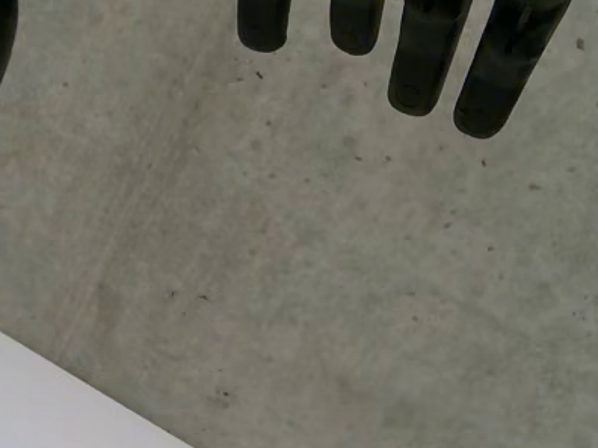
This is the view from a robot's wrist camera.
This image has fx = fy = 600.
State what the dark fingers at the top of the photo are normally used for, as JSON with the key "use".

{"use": "gripping and holding objects"}

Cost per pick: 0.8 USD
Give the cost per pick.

0.8 USD

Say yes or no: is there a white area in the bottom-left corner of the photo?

Yes, there is.

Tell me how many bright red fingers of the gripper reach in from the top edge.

None are red; the fingers are black.

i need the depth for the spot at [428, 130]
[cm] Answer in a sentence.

It's about 66.3 centimetres away.

